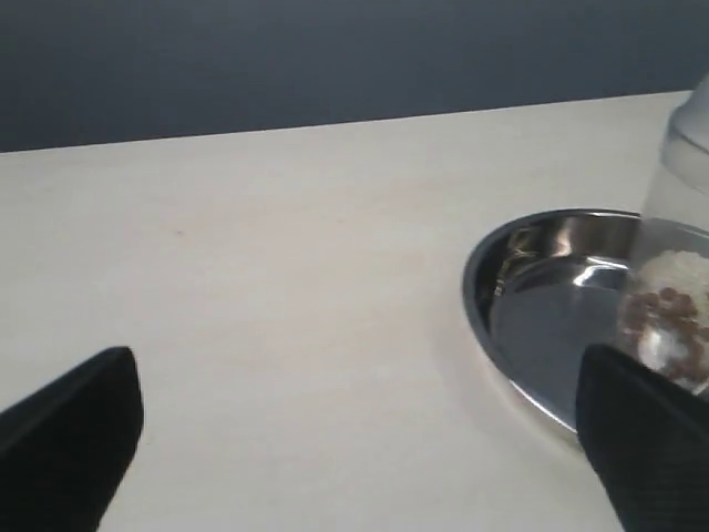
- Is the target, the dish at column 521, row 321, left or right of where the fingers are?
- right
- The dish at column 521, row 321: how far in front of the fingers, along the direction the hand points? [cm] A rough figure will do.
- 23 cm
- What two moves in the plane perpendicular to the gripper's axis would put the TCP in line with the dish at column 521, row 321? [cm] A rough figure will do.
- right: 11 cm, down: 11 cm
